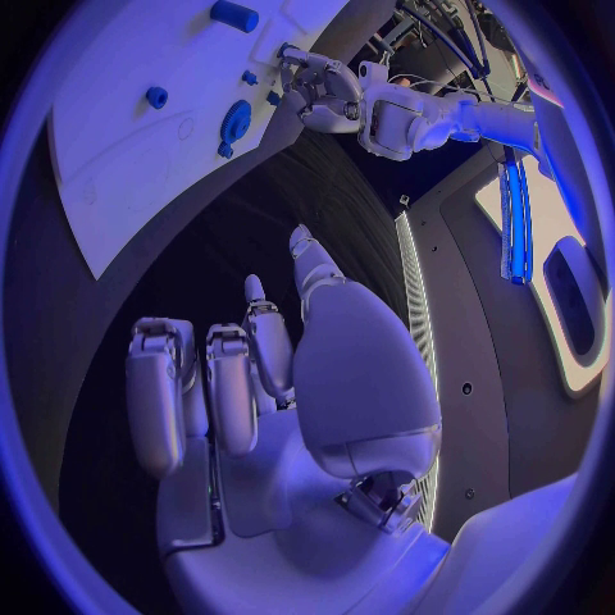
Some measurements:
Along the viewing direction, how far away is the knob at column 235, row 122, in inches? Looks like 7.4 inches.
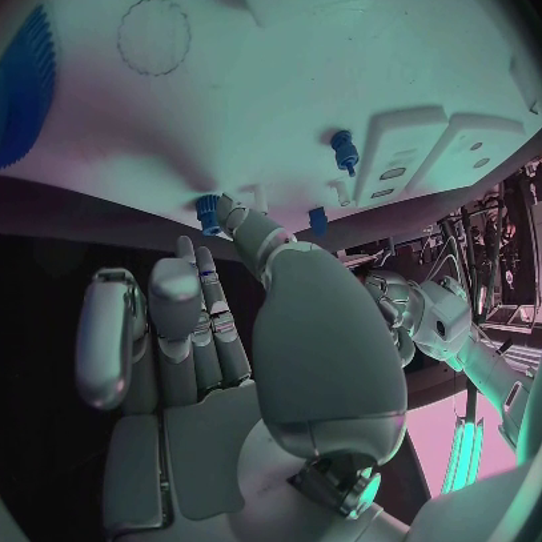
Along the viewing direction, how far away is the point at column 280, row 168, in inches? Looks like 4.6 inches.
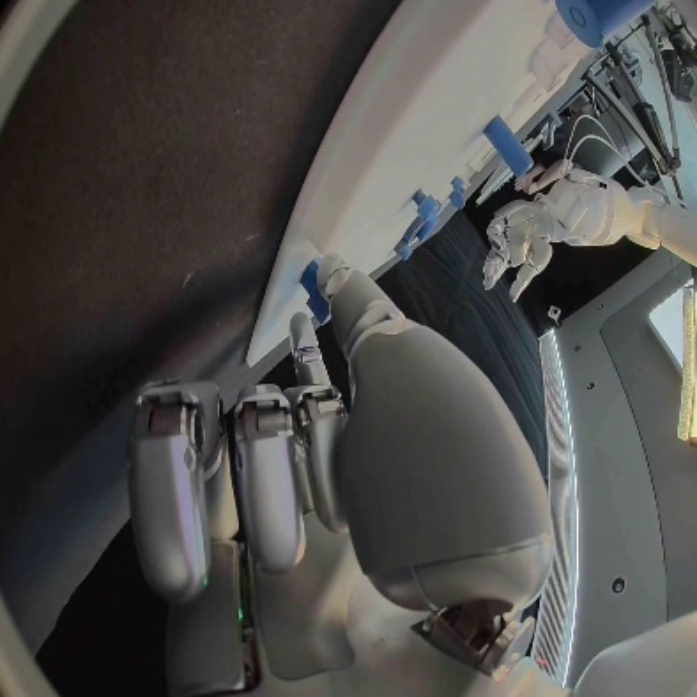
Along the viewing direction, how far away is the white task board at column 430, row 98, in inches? Looks like 2.3 inches.
